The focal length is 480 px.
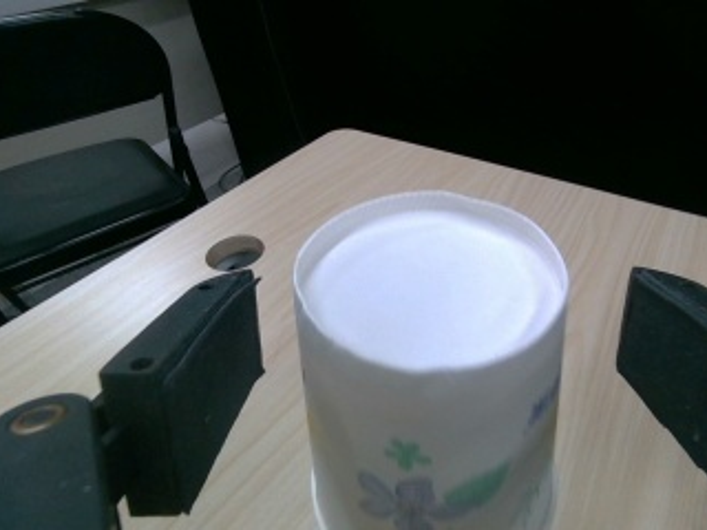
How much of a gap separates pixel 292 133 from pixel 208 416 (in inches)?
57.80

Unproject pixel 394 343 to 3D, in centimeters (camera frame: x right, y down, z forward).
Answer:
(0.8, 1.6, 9.5)

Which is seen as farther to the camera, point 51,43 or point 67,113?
point 67,113

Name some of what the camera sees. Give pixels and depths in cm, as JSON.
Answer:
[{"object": "cup", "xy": [427, 274], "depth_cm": 11.2}]

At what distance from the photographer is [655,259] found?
36.7 cm

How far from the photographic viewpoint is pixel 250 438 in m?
0.281

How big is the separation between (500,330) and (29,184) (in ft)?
3.872

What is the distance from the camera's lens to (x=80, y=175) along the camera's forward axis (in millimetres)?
1052

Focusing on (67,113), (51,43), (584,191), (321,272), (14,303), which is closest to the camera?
(321,272)

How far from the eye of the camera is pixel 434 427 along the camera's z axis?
87 mm

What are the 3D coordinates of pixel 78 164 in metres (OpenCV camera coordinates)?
(-0.600, -0.221, 1.091)

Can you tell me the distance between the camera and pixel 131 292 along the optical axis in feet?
1.284

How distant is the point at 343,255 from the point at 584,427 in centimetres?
22.0

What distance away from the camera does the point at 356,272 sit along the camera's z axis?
11.5 centimetres

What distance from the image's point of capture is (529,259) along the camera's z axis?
0.111 meters

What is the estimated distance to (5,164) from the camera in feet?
4.377

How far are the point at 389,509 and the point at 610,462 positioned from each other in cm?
20.7

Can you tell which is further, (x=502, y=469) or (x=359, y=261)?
(x=359, y=261)
